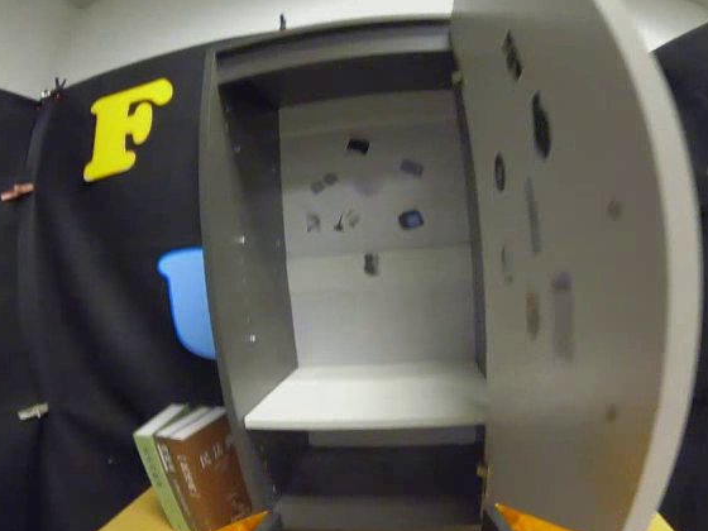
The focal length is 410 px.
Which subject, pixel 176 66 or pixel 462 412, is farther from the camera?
pixel 176 66

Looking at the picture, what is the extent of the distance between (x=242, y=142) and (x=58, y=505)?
1.232m

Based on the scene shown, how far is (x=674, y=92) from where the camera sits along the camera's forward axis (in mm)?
866

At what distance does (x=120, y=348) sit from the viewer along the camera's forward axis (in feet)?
3.000

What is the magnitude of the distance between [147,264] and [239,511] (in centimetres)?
68.4

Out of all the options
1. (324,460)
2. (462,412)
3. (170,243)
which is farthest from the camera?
(170,243)

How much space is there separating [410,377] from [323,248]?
1.065ft

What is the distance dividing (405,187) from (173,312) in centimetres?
61.8

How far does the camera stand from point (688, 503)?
68.5 centimetres

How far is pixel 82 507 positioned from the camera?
2.682 ft

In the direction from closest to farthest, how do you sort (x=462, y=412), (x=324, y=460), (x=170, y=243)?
(x=462, y=412), (x=324, y=460), (x=170, y=243)

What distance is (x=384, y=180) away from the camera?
0.778 meters

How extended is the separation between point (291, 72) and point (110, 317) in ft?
2.601

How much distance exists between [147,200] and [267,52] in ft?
1.948

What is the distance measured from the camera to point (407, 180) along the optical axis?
0.771 meters

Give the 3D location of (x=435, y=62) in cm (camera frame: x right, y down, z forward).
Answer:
(11.2, -35.8, 54.8)

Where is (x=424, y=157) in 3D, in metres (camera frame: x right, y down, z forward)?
(0.128, -0.241, 0.764)

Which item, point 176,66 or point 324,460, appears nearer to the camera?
point 324,460

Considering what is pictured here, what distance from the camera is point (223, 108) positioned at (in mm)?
563

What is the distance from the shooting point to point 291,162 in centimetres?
80.6

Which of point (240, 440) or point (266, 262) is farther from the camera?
point (266, 262)

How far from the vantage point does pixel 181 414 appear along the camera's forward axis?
66.7cm

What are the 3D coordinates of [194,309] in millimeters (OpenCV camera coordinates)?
(-372, 103, 909)
